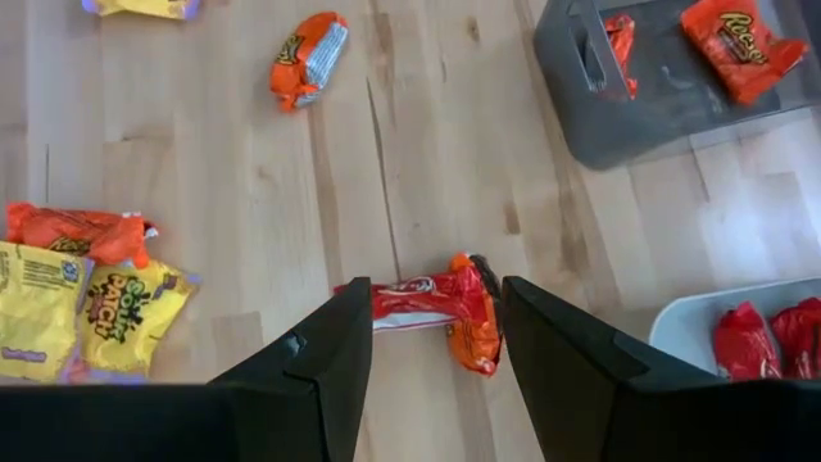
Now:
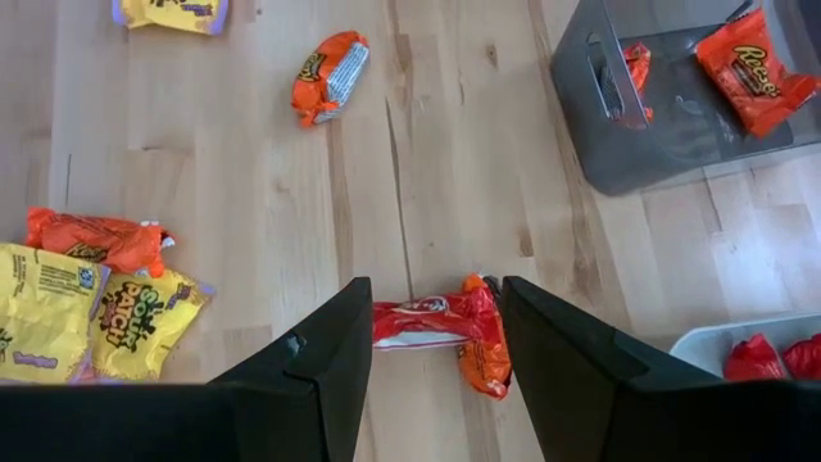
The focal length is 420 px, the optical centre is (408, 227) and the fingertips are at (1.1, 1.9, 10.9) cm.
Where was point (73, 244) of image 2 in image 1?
[56, 238]
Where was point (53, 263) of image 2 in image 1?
[36, 258]
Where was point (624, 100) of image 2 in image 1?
[606, 73]
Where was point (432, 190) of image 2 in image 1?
[417, 171]
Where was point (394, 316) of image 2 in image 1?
[381, 298]
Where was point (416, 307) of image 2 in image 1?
[403, 288]
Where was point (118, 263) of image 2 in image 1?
[102, 256]
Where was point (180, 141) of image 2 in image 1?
[159, 130]
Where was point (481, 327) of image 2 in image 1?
[468, 306]
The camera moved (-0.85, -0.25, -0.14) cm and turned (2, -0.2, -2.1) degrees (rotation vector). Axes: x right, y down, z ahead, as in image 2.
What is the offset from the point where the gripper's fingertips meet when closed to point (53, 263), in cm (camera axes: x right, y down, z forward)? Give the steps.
Match in image 1: (36, 258)
Lens distortion: small
Without the rotation = (36, 258) rotated by (-2, 0.2, 2.1) degrees = (36, 259)
Shift in x = 36 − 53 = -17 px
Pixels from centre = 36 − 408 = -372 px
Depth = (focal length × move right − pixels from centre × move ahead) / shift = (420 × (-0.85) − (-372) × (-0.14)) / (-17) = (-357 − 52.08) / (-17) = -409.08 / (-17) = 24.1 cm
Right of the camera ≈ -20.7 cm
Down from the camera ≈ 2.1 cm
From the fingertips = (right, down, depth) − fingertips = (-20.7, 2.1, 24.1) − (1.1, 1.9, 10.9) = (-21.8, 0.2, 13.2) cm
If I closed now, would that point be between the fingertips? no
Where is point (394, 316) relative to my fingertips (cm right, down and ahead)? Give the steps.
Match in image 1: (381, 298)
Lens distortion: small
Without the rotation = (381, 298) rotated by (-2, 0.2, 2.1) degrees = (379, 312)
Shift in x = 379 − 394 = -15 px
Pixels from centre = 379 − 408 = -29 px
Depth = (focal length × move right − pixels from centre × move ahead) / shift = (420 × (-0.85) − (-29) × (-0.14)) / (-15) = (-357 − 4.06) / (-15) = -361.06 / (-15) = 24.1 cm
Right of the camera = (x − centre x) × depth / focal length = (394 − 408) × 24.1 / 420 = -0.8 cm
Down from the camera = (y − centre y) × depth / focal length = (316 − 227) × 24.1 / 420 = 5.1 cm
From the fingertips = (right, down, depth) − fingertips = (-0.8, 5.1, 24.1) − (1.1, 1.9, 10.9) = (-1.9, 3.2, 13.2) cm
If I closed now, would that point be between the fingertips? no
